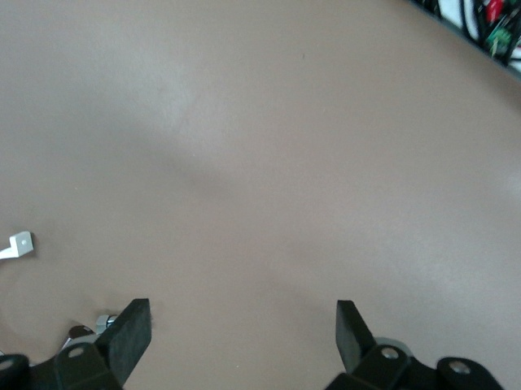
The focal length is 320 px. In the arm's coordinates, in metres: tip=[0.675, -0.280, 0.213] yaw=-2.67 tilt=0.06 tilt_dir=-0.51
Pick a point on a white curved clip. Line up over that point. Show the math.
White curved clip: pixel (20, 241)
Going straight down, the gripper lands at: (261, 243)
Offset right in the picture ≈ -0.293 m
Offset up in the picture ≈ 0.007 m
Picture right, in the arm's axes = (cos(yaw), sin(yaw)) = (cos(-2.67), sin(-2.67)) = (-0.891, -0.454)
Picture up, in the arm's axes = (-sin(yaw), cos(yaw)) = (0.454, -0.891)
Move = offset right × picture right + offset up × picture up = -0.293 × (-0.891, -0.454) + 0.007 × (0.454, -0.891) = (0.264, 0.127) m
Goal = tip + move = (0.675, -0.280) + (0.264, 0.127) = (0.939, -0.153) m
Length of the move = √(0.264² + 0.127²) = 0.293 m
Lined up before moving (within 0.02 m)? 0.293 ≥ 0.02, so no
